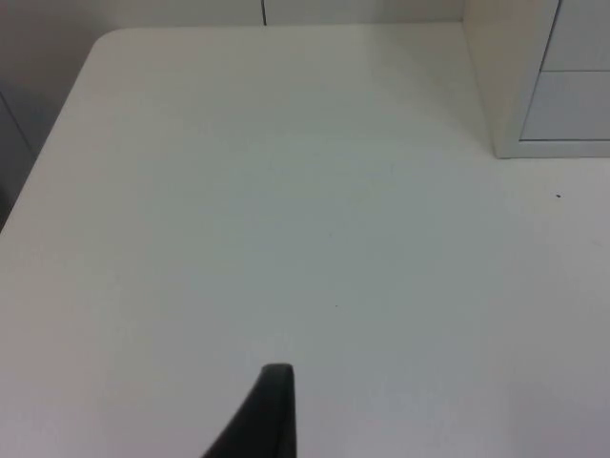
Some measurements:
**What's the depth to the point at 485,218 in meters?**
roughly 0.526 meters

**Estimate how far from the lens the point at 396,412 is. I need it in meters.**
roughly 0.410 meters

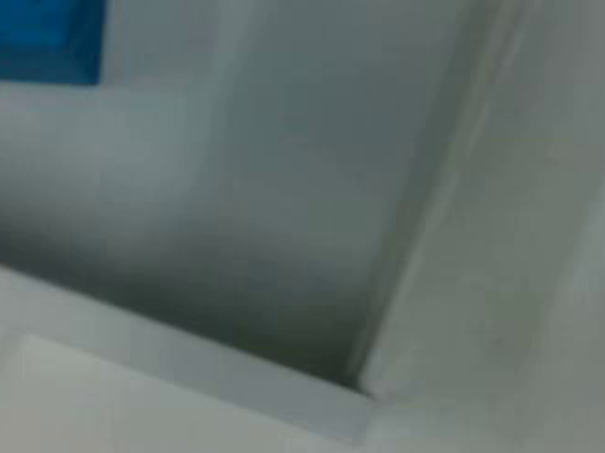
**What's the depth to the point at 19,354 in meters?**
roughly 0.255 meters

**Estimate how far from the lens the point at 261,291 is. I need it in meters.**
roughly 0.253 meters

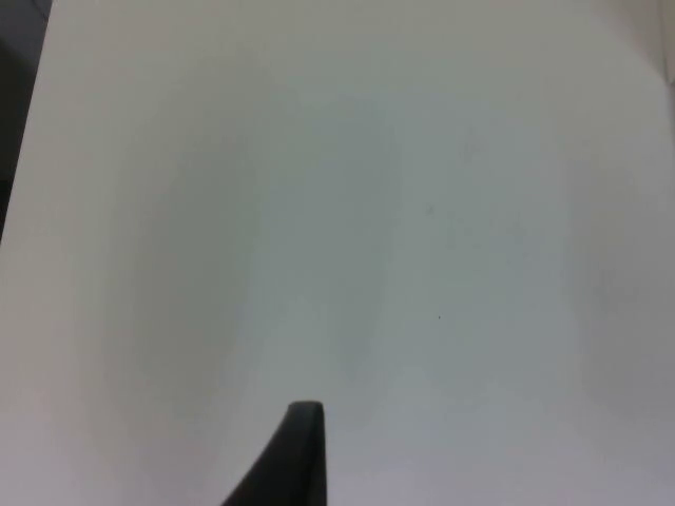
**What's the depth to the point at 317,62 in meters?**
roughly 0.491 meters

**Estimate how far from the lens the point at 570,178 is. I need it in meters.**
roughly 0.444 meters

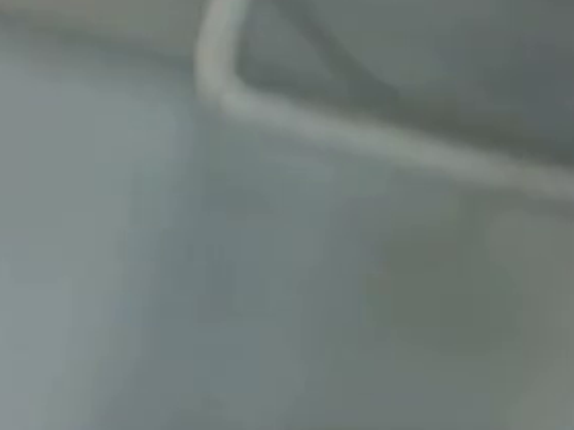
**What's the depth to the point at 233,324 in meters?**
roughly 0.311 meters

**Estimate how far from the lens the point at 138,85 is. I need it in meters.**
roughly 0.319 meters

